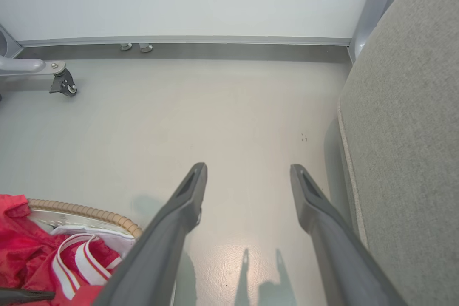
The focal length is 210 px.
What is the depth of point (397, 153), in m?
0.18
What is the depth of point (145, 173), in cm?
42.0
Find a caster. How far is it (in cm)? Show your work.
Position in the image: (63, 86)
Edges: (62, 93), (67, 69)
Span in the image = √((67 - 62)² + (93 - 69)²) = 25 px
True span ≈ 6.4 cm
Depth = focal length × true span / span in the image = 210 × 6.4 / 25 = 53.8 cm
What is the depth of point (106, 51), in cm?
64.2
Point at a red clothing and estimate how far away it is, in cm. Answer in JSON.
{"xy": [12, 249], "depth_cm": 23.5}
